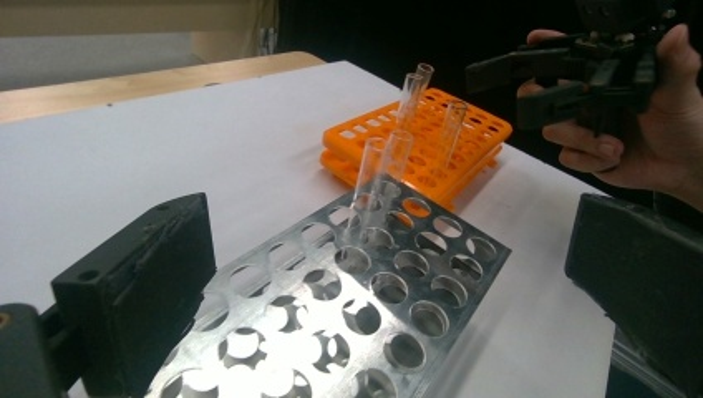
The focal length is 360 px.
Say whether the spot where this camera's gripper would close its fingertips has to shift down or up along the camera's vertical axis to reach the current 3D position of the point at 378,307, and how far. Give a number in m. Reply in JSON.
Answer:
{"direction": "down", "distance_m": 0.049}

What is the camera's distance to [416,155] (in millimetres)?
343

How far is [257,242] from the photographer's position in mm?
278

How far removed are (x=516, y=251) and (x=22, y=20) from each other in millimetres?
1665

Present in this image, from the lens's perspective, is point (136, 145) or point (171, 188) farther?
point (136, 145)

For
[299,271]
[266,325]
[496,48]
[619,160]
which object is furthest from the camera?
[496,48]

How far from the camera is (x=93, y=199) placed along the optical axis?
0.896 feet

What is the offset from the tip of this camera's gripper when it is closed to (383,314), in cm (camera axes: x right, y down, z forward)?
(0.5, 5.1, 5.5)

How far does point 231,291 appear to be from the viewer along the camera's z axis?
158 mm

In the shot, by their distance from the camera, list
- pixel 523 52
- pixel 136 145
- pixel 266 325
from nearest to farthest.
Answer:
pixel 266 325, pixel 523 52, pixel 136 145

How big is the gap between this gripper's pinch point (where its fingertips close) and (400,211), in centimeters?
11.9

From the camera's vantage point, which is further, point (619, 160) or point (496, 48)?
point (496, 48)

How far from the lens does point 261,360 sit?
138 mm

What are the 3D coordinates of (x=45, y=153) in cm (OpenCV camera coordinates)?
(-25.7, -3.8, 29.9)

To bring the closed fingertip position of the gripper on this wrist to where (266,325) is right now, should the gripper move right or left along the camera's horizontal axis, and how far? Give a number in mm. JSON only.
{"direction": "left", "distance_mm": 45}

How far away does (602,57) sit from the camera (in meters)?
0.254

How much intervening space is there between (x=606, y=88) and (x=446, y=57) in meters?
0.999

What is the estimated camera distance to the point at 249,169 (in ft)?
1.135

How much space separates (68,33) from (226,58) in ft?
2.308

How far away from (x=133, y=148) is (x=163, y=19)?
151.8 centimetres

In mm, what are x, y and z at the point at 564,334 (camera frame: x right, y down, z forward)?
(166, 105, 278)

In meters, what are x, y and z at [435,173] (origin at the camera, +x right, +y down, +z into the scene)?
(0.077, -0.024, 0.330)

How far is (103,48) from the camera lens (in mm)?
1718

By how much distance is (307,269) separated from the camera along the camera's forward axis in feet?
0.581

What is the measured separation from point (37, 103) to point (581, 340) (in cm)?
56.1

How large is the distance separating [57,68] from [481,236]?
6.534 ft

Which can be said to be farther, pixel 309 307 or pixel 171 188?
pixel 171 188
